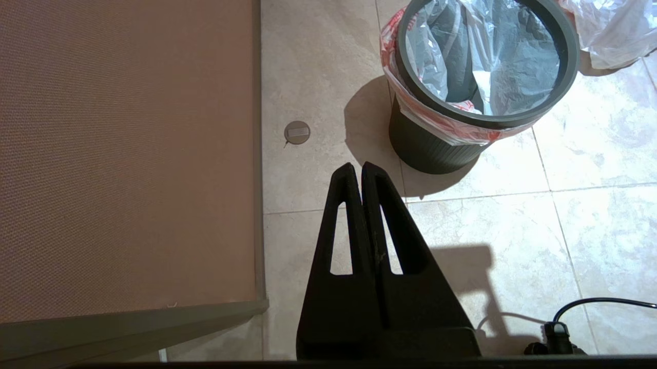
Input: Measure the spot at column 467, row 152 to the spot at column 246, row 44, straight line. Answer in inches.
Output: Estimated: 19.4 in.
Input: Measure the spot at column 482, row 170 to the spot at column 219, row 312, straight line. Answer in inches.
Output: Estimated: 22.9 in.
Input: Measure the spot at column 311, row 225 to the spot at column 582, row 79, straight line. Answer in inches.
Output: Estimated: 27.7 in.
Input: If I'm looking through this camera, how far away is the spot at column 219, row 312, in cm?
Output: Maybe 42.6 cm.
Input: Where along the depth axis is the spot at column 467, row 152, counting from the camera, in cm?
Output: 59.4 cm.
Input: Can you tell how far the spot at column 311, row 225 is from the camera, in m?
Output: Estimated at 0.695 m.
